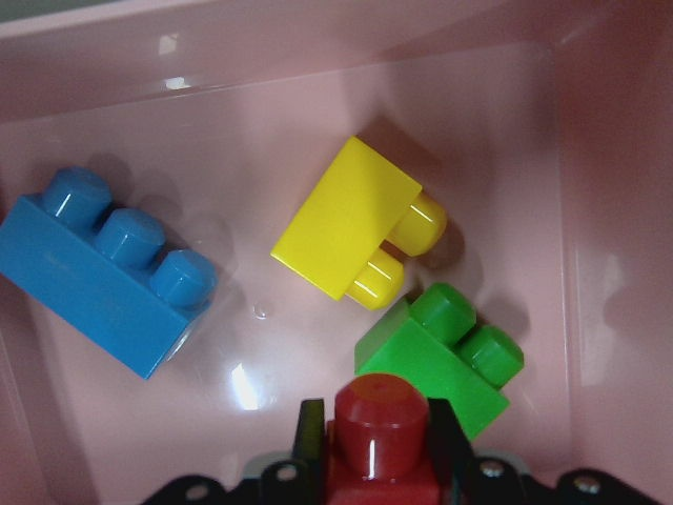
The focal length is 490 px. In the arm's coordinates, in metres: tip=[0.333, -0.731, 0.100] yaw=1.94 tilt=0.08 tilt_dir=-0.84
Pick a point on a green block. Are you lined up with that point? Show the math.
Green block: at (466, 374)
Going straight down, the gripper lands at: (374, 428)
Error right in the picture: about 0.041 m
Error up in the picture: about -0.005 m, after correcting for the viewing angle (in raw pixels, the point is above the landing spot)
Picture right, in the arm's axes = (cos(yaw), sin(yaw)) = (cos(1.94), sin(1.94)) = (-0.361, 0.933)
Picture up, in the arm's axes = (-sin(yaw), cos(yaw)) = (-0.933, -0.361)
Move = error right * picture right + error up * picture up = 0.041 * (-0.361, 0.933) + (-0.005) * (-0.933, -0.361) = (-0.010, 0.040) m
Goal = tip + move = (0.333, -0.731) + (-0.010, 0.040) = (0.323, -0.691) m
Distance to move = sqrt((-0.010)^2 + 0.040^2) = 0.041 m
Lined up (within 0.02 m)? 0.041 >= 0.02, so no
